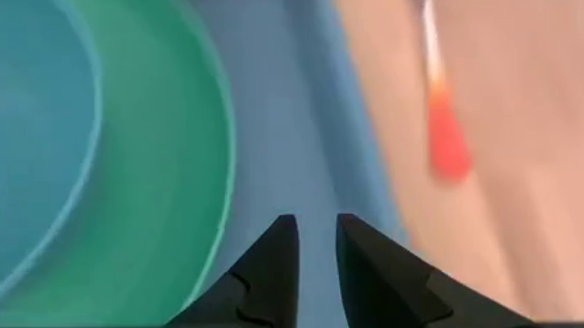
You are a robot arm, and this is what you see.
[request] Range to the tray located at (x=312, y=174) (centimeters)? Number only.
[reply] 22.4
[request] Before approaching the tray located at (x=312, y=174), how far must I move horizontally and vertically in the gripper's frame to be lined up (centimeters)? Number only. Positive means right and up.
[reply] 1.0, -3.2
